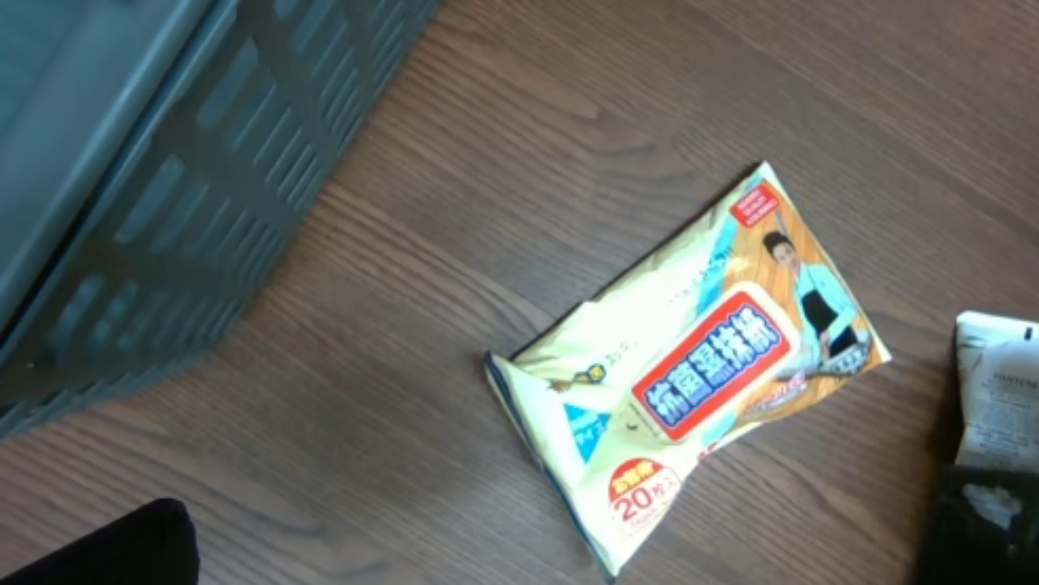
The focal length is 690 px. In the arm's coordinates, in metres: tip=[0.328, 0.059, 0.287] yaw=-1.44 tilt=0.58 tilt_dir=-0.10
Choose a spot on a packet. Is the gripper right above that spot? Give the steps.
Packet: at (721, 338)
Going straight down, the gripper lands at: (464, 411)
Offset right in the picture: about 0.134 m
Offset up in the picture: about 0.040 m
Picture right, in the arm's axes = (cos(yaw), sin(yaw)) = (cos(-1.44), sin(-1.44)) = (0.130, -0.991)
Picture up, in the arm's axes = (-sin(yaw), cos(yaw)) = (0.991, 0.130)
Move = offset right * picture right + offset up * picture up = 0.134 * (0.130, -0.991) + 0.040 * (0.991, 0.130) = (0.057, -0.128) m
New position = tip + move = (0.328, 0.059) + (0.057, -0.128) = (0.385, -0.069) m
Distance to move = sqrt(0.057^2 + (-0.128)^2) = 0.140 m
Lined up (within 0.02 m)? 0.140 >= 0.02, so no
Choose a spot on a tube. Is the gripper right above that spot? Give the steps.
Tube: at (1031, 362)
Going straight down, the gripper lands at: (464, 411)
Offset right in the picture: about 0.307 m
Offset up in the picture: about 0.028 m
Picture right, in the arm's axes = (cos(yaw), sin(yaw)) = (cos(-1.44), sin(-1.44)) = (0.130, -0.991)
Picture up, in the arm's axes = (-sin(yaw), cos(yaw)) = (0.991, 0.130)
Move = offset right * picture right + offset up * picture up = 0.307 * (0.130, -0.991) + 0.028 * (0.991, 0.130) = (0.068, -0.301) m
New position = tip + move = (0.328, 0.059) + (0.068, -0.301) = (0.396, -0.242) m
Distance to move = sqrt(0.068^2 + (-0.301)^2) = 0.309 m
Lined up (within 0.02 m)? 0.309 >= 0.02, so no
